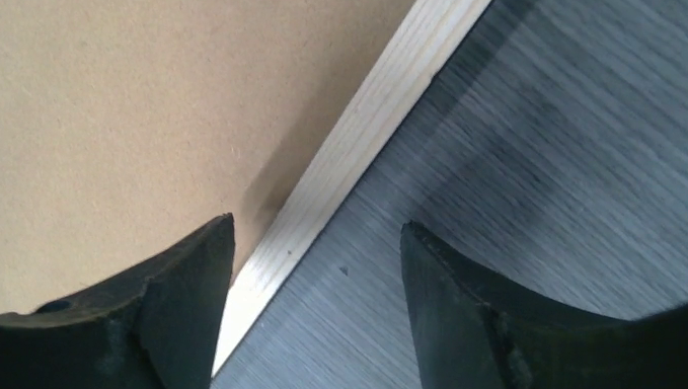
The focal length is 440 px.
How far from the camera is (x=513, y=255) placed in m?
0.143

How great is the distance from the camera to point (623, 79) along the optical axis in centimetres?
11.6

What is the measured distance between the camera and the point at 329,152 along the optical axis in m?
0.136

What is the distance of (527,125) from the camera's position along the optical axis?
0.127 m

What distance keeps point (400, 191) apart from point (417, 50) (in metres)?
0.048

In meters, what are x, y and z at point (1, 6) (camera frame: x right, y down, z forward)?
(-0.138, -0.075, 0.165)

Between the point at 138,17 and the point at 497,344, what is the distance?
0.496ft

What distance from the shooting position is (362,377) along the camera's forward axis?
0.182m

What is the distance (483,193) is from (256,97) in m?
0.079

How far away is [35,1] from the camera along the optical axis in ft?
0.521

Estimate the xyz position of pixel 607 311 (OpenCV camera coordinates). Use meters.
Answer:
(0.081, 0.036, 0.140)

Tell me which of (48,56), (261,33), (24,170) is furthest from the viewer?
(24,170)

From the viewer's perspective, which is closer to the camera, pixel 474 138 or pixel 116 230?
pixel 474 138

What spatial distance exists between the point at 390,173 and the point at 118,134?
10.9 cm

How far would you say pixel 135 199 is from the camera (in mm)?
176

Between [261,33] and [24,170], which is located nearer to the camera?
[261,33]

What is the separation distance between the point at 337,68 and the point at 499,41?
0.151 ft

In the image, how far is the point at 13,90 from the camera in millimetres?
179

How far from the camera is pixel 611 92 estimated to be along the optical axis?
0.387 feet

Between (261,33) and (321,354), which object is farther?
(321,354)

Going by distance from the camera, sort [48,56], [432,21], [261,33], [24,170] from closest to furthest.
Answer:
[432,21] → [261,33] → [48,56] → [24,170]

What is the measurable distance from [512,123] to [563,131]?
0.014m

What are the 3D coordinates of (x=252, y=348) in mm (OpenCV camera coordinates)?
(-41, 69, 197)
